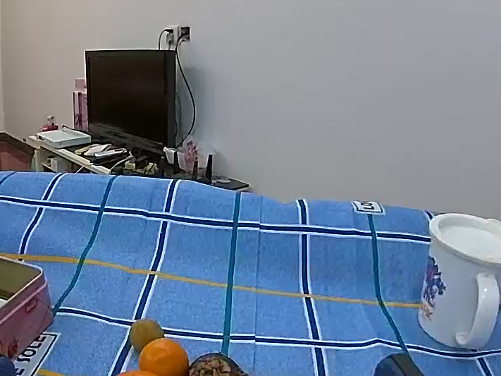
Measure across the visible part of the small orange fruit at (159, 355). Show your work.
Physical size ≈ 3.4 cm
Edges: (144, 346), (186, 373)
Size in pixels = sqrt((186 - 144)^2 + (373 - 346)^2) = 50 px
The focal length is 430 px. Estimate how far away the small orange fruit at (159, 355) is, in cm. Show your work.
Distance = focal length * physical size / size in pixels = 430 * 3.4 / 50 = 29.2 cm
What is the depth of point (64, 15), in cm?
266.0
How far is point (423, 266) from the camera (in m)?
0.41
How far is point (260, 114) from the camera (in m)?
1.63
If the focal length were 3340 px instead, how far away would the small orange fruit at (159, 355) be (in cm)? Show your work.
Distance = focal length * physical size / size in pixels = 3340 * 3.4 / 50 = 227.1 cm
